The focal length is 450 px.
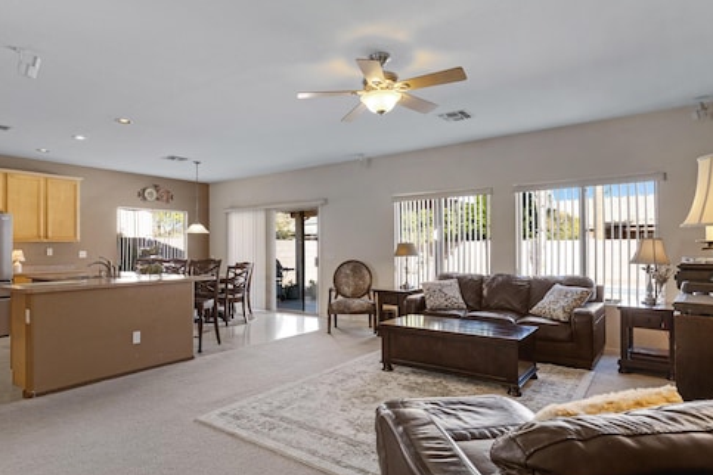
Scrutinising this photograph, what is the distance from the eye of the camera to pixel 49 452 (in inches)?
101

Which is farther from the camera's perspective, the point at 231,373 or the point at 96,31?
the point at 231,373

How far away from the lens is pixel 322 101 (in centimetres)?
430

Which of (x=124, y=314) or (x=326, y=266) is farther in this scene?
(x=326, y=266)

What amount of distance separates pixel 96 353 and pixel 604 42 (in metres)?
4.70

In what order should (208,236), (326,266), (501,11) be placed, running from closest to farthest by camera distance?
(501,11) < (326,266) < (208,236)

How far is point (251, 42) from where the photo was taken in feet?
9.97

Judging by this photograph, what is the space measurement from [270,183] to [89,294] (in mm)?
4821

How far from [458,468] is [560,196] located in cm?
495

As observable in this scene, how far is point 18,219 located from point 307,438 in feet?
19.6

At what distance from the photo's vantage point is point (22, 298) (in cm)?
355

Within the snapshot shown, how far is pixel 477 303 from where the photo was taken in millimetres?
5534

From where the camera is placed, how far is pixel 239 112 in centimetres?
462

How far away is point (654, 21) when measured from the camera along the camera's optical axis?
116 inches

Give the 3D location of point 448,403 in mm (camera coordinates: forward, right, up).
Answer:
(2086, 411, -757)

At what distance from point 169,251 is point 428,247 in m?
5.14

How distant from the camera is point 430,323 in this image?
4305mm

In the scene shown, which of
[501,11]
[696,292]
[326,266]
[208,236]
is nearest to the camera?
[501,11]

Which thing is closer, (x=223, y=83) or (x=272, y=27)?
(x=272, y=27)

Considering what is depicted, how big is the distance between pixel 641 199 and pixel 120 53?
5.21 m

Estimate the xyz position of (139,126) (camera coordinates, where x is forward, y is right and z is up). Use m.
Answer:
(5.03, -2.48, 1.27)

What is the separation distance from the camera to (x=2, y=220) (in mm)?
5838

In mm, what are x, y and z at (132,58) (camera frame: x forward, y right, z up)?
(3234, -1653, 1317)
